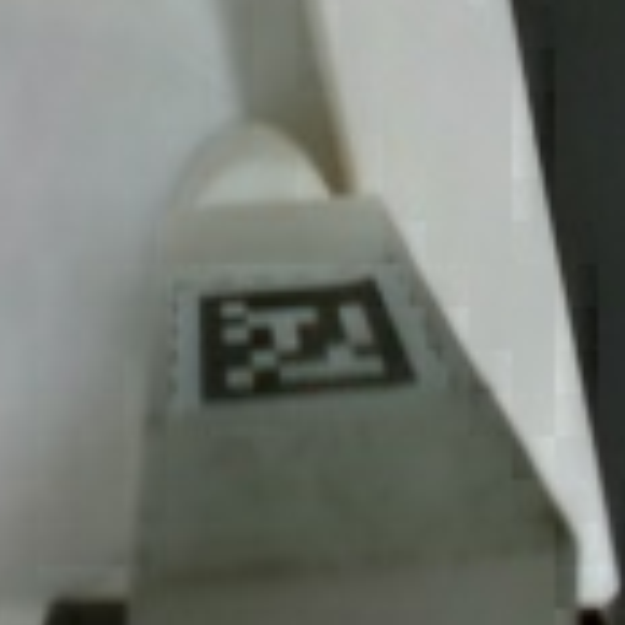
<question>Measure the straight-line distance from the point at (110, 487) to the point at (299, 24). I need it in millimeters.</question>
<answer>60 mm.</answer>
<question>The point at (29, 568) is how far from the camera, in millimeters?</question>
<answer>160 mm.</answer>
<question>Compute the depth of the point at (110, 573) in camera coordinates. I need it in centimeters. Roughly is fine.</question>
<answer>16 cm.</answer>
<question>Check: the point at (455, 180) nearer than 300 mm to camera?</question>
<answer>Yes.</answer>
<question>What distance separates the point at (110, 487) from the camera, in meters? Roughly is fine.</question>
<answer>0.16 m.</answer>
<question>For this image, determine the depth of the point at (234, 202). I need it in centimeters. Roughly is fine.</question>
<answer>13 cm.</answer>
